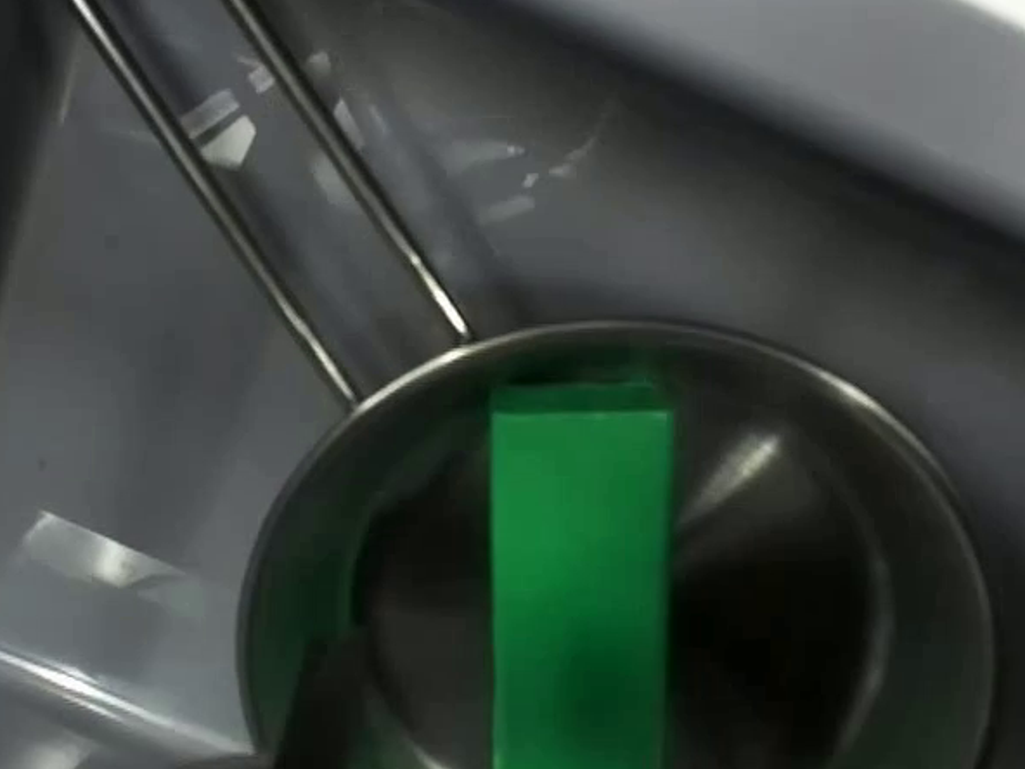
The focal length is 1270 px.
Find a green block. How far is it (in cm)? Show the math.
Position in the image: (575, 435)
Edge pixels: (492, 634), (665, 634)
Size in the image = 665 - 492 = 173 px
True size ~ 2.8 cm
Depth = focal length * true size / size in the image = 1270 * 2.8 / 173 = 20.6 cm
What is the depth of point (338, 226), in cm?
20.0
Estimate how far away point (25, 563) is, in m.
0.231
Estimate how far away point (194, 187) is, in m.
0.197
